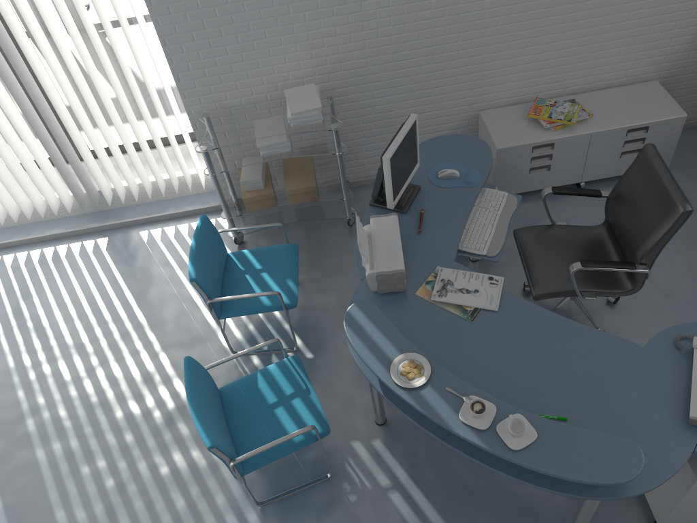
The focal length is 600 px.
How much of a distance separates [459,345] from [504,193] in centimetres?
104

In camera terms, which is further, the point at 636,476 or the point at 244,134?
the point at 244,134

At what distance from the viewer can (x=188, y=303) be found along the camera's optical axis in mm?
3921

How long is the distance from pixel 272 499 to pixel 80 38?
113 inches

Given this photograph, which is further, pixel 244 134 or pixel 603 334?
pixel 244 134

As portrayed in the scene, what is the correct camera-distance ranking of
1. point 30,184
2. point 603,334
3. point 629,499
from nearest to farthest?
point 603,334 < point 629,499 < point 30,184

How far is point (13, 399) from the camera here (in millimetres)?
3585

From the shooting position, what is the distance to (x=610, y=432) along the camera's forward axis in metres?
2.25

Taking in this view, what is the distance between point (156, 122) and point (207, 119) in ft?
3.28

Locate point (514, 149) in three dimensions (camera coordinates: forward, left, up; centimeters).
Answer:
(387, -107, 72)

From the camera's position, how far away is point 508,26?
3.74 metres

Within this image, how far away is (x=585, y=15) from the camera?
12.3 ft

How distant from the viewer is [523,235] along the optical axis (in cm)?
337

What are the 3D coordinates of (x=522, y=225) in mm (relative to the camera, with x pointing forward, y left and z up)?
(4028, -1161, 238)

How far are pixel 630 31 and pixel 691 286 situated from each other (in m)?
1.66

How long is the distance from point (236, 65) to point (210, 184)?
1.14m

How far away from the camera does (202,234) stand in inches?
132

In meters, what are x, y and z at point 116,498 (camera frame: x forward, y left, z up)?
(3.10, 1.19, -1.22)

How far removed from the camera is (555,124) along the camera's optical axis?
3870 millimetres

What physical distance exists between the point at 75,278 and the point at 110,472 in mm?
1553

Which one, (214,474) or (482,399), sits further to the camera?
(214,474)

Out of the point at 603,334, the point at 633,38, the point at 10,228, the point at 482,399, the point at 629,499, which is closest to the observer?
the point at 482,399

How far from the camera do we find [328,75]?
3828 mm
